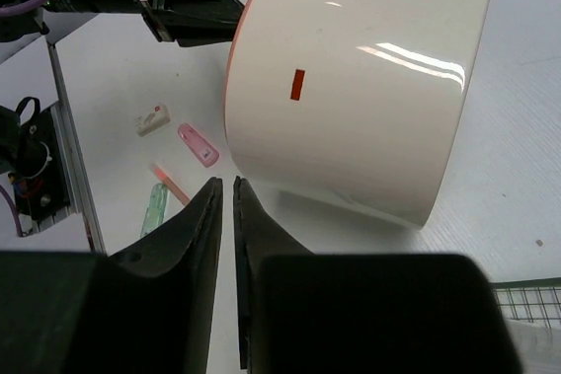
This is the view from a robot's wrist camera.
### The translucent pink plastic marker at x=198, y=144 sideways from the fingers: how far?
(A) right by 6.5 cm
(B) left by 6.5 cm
B

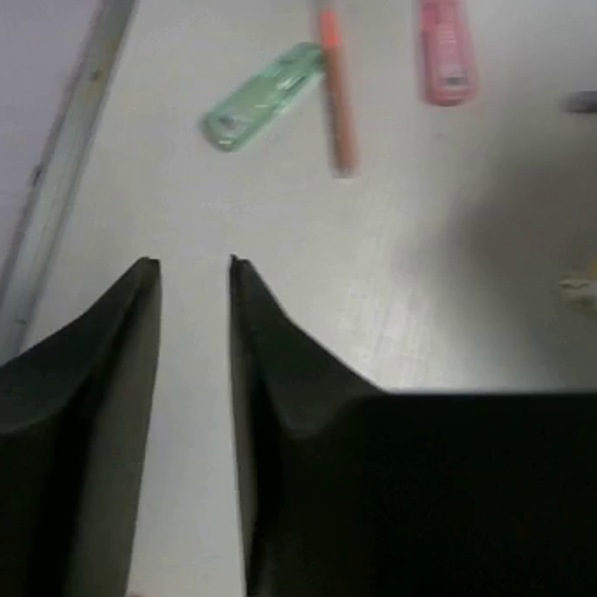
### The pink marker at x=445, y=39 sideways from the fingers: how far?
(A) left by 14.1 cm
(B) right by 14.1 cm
B

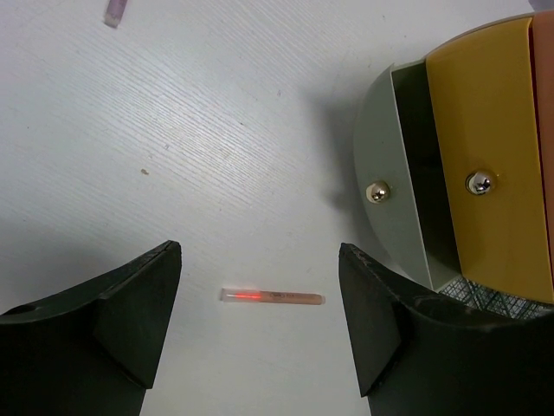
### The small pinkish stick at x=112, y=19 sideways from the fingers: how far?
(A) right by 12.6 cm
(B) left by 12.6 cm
B

